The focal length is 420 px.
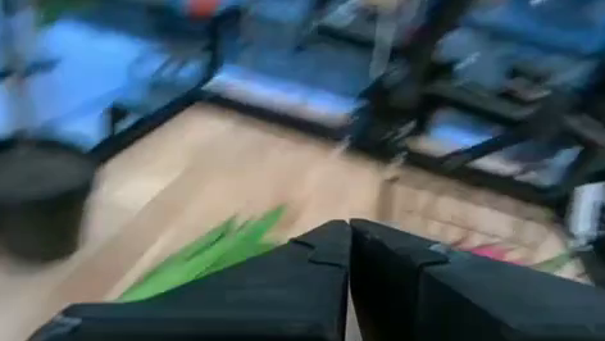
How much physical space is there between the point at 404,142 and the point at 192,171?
1.488 ft

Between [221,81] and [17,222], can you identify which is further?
[221,81]

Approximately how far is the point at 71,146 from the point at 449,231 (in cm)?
57.1

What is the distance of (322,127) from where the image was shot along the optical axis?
98.1 centimetres

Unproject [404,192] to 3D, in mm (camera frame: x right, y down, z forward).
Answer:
(194, 42, 789)

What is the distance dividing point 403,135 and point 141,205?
22.20 inches

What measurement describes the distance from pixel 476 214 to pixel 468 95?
48.6 centimetres

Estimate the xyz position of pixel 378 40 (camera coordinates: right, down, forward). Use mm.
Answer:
(232, -396, 1252)

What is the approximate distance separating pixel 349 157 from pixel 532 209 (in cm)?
38.6

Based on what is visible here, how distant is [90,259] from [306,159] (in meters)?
0.48

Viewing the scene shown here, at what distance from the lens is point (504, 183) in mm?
839

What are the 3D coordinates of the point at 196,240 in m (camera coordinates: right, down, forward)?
(-0.128, 0.084, 0.506)

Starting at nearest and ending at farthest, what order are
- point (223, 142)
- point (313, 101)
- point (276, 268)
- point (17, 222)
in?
point (276, 268) < point (17, 222) < point (223, 142) < point (313, 101)

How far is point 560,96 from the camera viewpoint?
1.203ft

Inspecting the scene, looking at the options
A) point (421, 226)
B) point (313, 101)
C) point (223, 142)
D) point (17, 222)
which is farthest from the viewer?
point (313, 101)

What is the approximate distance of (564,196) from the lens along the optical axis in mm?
810

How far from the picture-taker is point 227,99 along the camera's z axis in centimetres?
101.4

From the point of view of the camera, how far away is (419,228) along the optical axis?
684 mm

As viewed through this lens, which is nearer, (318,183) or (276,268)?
(276,268)

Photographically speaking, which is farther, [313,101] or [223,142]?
[313,101]

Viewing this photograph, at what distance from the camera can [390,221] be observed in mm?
700

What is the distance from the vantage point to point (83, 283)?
441 millimetres

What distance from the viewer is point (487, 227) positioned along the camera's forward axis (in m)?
0.72
